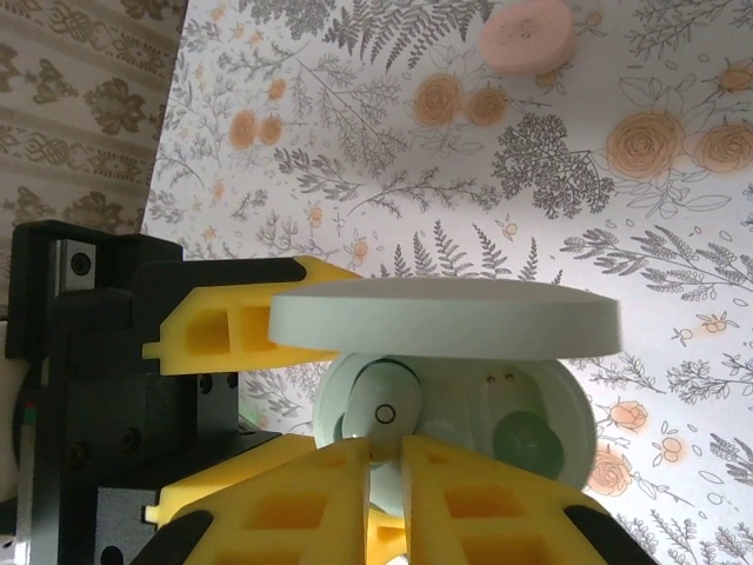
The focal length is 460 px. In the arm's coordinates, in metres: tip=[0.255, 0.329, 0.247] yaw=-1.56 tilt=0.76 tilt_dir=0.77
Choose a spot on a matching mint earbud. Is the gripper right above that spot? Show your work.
Matching mint earbud: pixel (386, 406)
Spot straight below the gripper: (387, 456)
Gap right in the image ≈ 0.001 m
Gap up in the image ≈ 0.010 m
Image right, in the arm's axes = (cos(yaw), sin(yaw)) = (cos(-1.56), sin(-1.56)) = (0.011, -1.000)
Image up, in the arm's axes = (-sin(yaw), cos(yaw)) = (1.000, 0.011)
Move = gap right * image right + gap up * image up = 0.001 * (0.011, -1.000) + 0.010 * (1.000, 0.011) = (0.010, -0.001) m
Target = tip + move = (0.255, 0.329) + (0.010, -0.001) = (0.265, 0.328) m
Distance to move = sqrt(0.010^2 + (-0.001)^2) = 0.010 m
Lined up (within 0.02 m)? 0.010 < 0.02, so yes
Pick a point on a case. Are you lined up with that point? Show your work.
Case: pixel (465, 394)
Spot straight below the gripper: (387, 456)
Gap right in the image ≈ 0.014 m
Gap up in the image ≈ 0.012 m
Image right, in the arm's axes = (cos(yaw), sin(yaw)) = (cos(-1.56), sin(-1.56)) = (0.011, -1.000)
Image up, in the arm's axes = (-sin(yaw), cos(yaw)) = (1.000, 0.011)
Move = gap right * image right + gap up * image up = 0.014 * (0.011, -1.000) + 0.012 * (1.000, 0.011) = (0.012, -0.014) m
Target = tip + move = (0.255, 0.329) + (0.012, -0.014) = (0.267, 0.315) m
Distance to move = sqrt(0.012^2 + (-0.014)^2) = 0.018 m
Lined up (within 0.02 m)? 0.018 < 0.02, so yes
